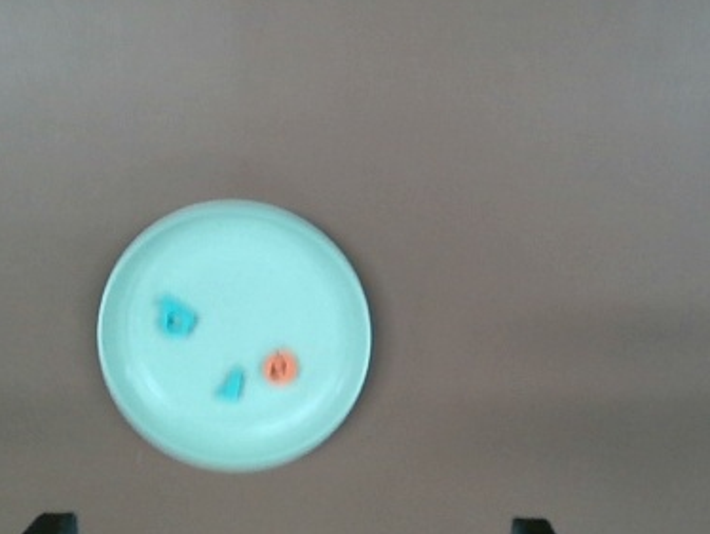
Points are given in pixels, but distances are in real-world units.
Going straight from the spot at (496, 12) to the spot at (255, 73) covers 0.178 meters.
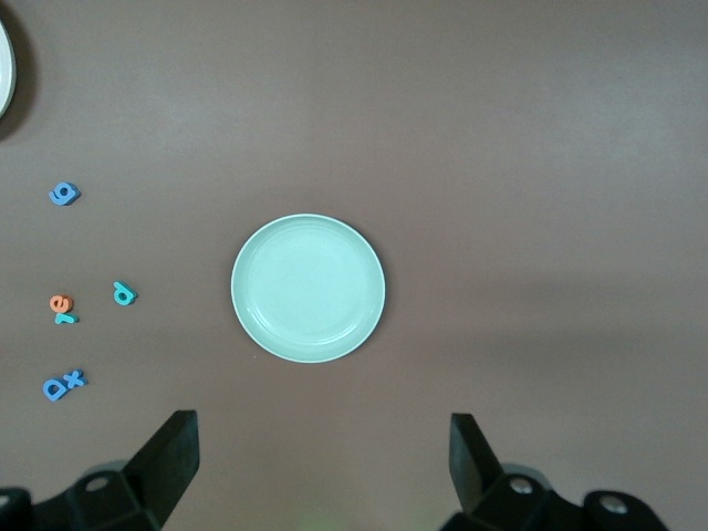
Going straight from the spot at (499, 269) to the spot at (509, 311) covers 0.060 meters.
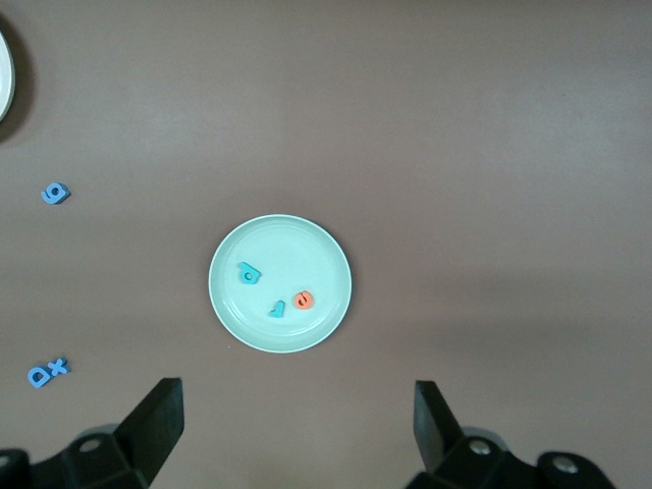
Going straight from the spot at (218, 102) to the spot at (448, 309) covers 0.436 meters.
